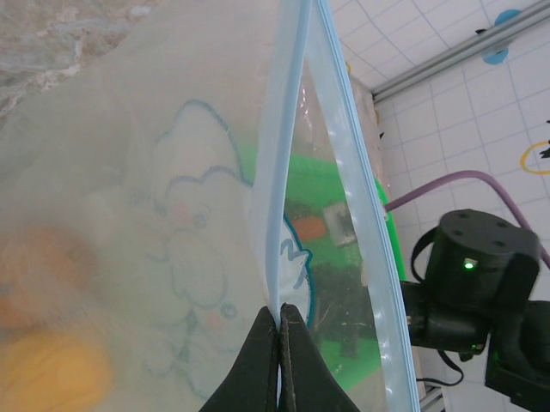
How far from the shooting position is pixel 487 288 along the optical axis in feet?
0.80

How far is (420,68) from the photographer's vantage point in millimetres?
826

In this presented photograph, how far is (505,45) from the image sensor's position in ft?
2.37

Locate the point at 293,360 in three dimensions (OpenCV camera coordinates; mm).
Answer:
(4, 29, 65)

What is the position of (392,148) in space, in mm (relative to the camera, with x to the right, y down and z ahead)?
(313, -158, 890)

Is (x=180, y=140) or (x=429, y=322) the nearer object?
(x=429, y=322)

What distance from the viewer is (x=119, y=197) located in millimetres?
304

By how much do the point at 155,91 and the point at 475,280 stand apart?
12.50 inches

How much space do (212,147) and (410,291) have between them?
0.677 ft

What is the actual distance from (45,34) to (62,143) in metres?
0.11

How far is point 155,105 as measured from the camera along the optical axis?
316 mm

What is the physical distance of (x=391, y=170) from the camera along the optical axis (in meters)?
0.88

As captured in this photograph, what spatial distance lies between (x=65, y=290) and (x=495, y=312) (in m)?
0.34

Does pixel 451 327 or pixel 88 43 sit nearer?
pixel 451 327

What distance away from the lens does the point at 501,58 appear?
73.2 cm

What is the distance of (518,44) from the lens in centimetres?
71.2

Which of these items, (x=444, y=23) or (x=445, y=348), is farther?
(x=444, y=23)
